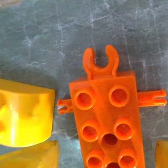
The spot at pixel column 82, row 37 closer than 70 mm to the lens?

No.

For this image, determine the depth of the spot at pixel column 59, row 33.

Roughly 4.0 in from the viewpoint.

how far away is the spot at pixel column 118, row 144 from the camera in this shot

Somewhere near 3.3 in.

